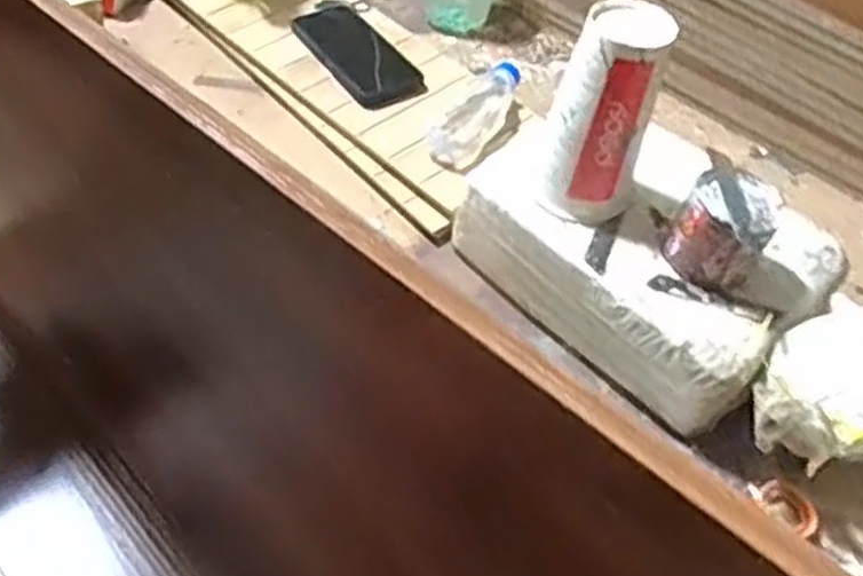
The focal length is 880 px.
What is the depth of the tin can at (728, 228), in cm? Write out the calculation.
Endpoints: (754, 177), (687, 282)
Physical size ≈ 9.4 cm
Size in pixels = sqrt((754 - 687)^2 + (282 - 177)^2) = 125 px
Distance = focal length * physical size / size in pixels = 880 * 9.4 / 125 = 66.2 cm
